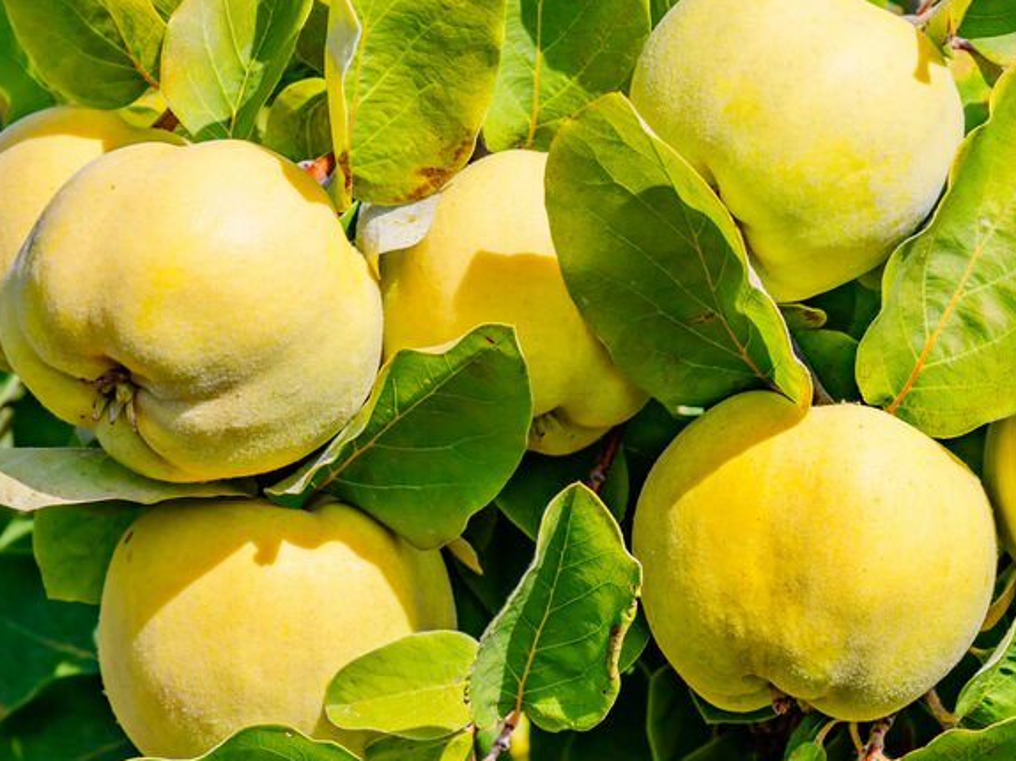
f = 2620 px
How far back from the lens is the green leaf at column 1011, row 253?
0.595 m

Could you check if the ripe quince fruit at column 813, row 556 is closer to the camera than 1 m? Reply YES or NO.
YES

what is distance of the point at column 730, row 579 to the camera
0.586 m

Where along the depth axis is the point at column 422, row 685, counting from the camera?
0.581 m

